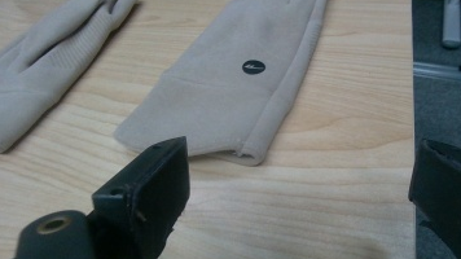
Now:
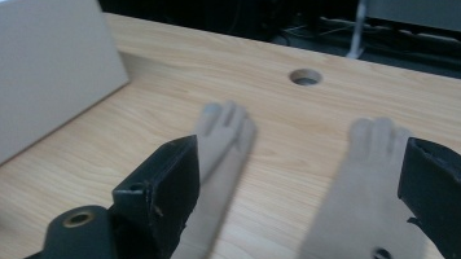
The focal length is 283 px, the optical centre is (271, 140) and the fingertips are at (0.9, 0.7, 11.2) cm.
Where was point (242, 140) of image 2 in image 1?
[118, 6]
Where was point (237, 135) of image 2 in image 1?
out of view
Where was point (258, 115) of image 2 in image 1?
out of view
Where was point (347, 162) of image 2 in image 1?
[231, 1]
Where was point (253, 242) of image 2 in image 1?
[115, 88]
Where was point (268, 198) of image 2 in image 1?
[142, 52]
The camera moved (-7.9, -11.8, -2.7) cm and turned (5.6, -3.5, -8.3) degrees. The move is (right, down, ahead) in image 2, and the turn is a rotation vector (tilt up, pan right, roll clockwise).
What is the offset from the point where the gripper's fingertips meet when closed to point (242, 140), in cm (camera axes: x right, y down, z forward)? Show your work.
In image 1: (118, 6)
Lens distortion: small
Without the rotation = (118, 6) rotated by (-5.6, 3.5, 8.3) degrees = (163, 24)
Shift in y = 24 - 140 = -116 px
Pixels from centre = 24 - 140 = -116 px
Depth = (focal length × move down - pixels from centre × move ahead) / shift = (283 × (-11.8) - (-116) × (-2.7)) / (-116) = (-3339.4 - 313.2) / (-116) = -3652.6 / (-116) = 31.5 cm
Right of the camera = (x - centre x) × depth / focal length = (242 - 271) × 31.5 / 283 = -3.2 cm
Down from the camera = (y - centre y) × depth / focal length = (140 - 140) × 31.5 / 283 = 0.0 cm
From the fingertips = (right, down, depth) - fingertips = (-3.2, 0.0, 31.5) - (0.9, 0.7, 11.2) = (-4.1, -0.7, 20.3) cm
Between the fingers? no
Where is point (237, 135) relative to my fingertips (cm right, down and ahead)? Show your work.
In image 1: out of view, so can't triangulate
Depth ≈ 31.0 cm
Right of the camera = (x - centre x) × depth / focal length = (237 - 271) × 31.0 / 283 = -3.7 cm
Down from the camera = (y - centre y) × depth / focal length = (135 - 140) × 31.0 / 283 = -0.5 cm
From the fingertips = (right, down, depth) - fingertips = (-3.7, -0.5, 31.0) - (0.9, 0.7, 11.2) = (-4.6, -1.2, 19.8) cm
Between the fingers? no
